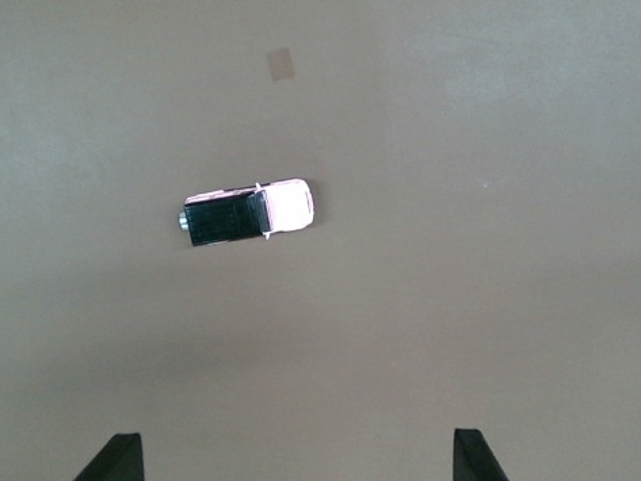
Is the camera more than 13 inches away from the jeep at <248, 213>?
Yes.

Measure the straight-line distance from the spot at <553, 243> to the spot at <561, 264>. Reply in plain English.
approx 1.0 inches

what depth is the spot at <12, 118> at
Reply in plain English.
21.4 inches, roughly.

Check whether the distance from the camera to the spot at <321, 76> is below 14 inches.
No.

